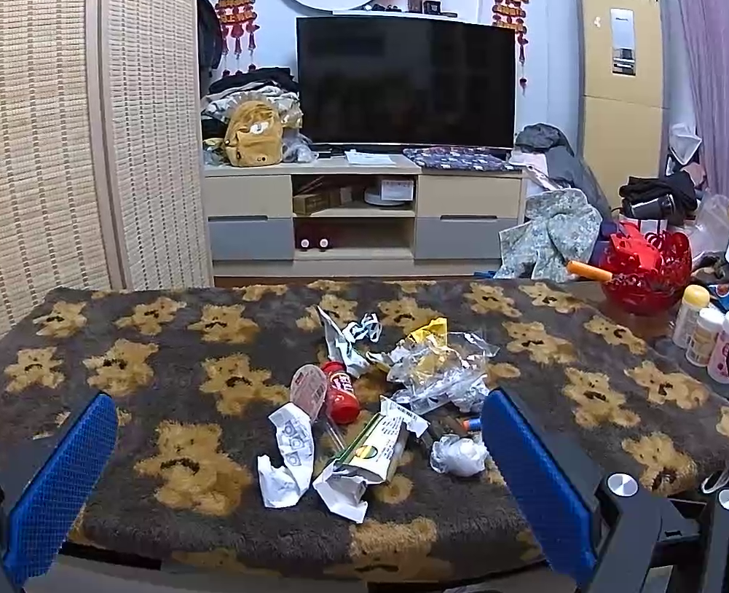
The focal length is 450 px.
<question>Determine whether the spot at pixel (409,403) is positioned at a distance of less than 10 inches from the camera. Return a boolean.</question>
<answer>False</answer>
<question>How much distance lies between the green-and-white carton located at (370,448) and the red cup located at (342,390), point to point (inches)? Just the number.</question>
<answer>4.5</answer>
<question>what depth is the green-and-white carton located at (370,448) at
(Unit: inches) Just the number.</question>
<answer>15.6</answer>
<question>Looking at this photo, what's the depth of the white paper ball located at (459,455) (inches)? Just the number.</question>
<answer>16.1</answer>
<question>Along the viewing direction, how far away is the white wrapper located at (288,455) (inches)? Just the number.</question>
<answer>16.1</answer>
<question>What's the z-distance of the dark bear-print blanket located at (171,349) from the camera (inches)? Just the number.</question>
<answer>23.7</answer>
